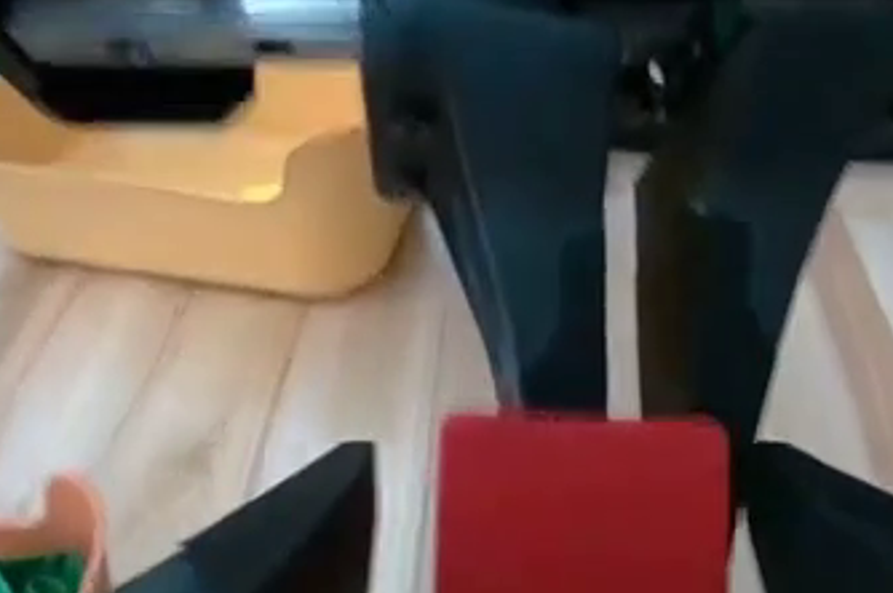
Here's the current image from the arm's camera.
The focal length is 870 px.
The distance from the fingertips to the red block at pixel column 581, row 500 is 2.1 centimeters.
